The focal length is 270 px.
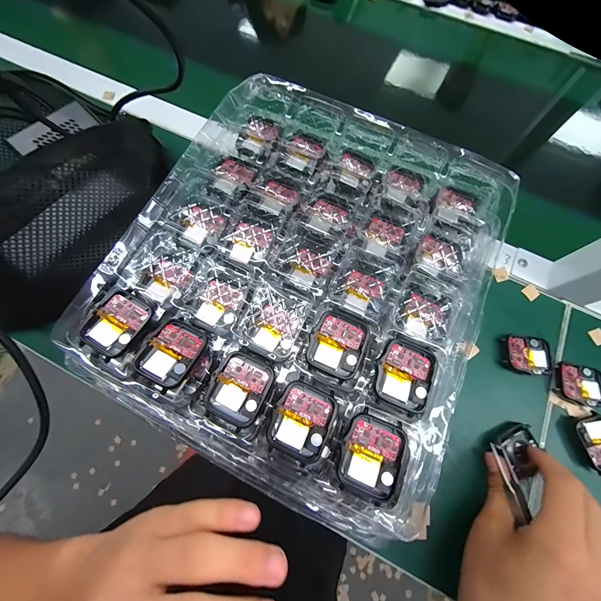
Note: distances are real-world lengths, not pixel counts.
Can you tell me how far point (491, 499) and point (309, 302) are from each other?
0.22 m

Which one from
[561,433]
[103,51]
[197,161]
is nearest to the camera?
[197,161]

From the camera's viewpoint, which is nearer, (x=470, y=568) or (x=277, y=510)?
(x=470, y=568)

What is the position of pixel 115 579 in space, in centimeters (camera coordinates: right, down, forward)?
(-9.6, 14.5, 14.1)

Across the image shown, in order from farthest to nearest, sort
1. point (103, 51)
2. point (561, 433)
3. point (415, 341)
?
1. point (103, 51)
2. point (561, 433)
3. point (415, 341)

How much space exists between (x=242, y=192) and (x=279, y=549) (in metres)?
0.25

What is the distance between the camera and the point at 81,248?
0.25 metres

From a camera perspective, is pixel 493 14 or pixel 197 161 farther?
pixel 493 14

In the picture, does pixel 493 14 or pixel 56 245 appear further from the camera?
pixel 493 14

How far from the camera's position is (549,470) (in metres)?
0.21

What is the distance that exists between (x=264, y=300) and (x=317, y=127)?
0.561 feet

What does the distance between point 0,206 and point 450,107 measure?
2.33 m

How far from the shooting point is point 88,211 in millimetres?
248

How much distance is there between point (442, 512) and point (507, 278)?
0.24 m

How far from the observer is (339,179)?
246 millimetres

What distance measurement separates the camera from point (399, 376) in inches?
7.35

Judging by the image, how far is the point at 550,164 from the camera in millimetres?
564

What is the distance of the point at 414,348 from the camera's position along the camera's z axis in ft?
0.62

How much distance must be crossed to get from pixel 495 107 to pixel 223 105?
2216mm

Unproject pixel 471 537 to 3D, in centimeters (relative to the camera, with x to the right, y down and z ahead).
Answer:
(13.1, 18.2, 20.8)

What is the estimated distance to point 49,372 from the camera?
2.894ft

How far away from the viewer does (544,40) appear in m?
0.45

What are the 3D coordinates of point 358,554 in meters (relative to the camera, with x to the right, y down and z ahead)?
(0.172, 0.755, 0.808)
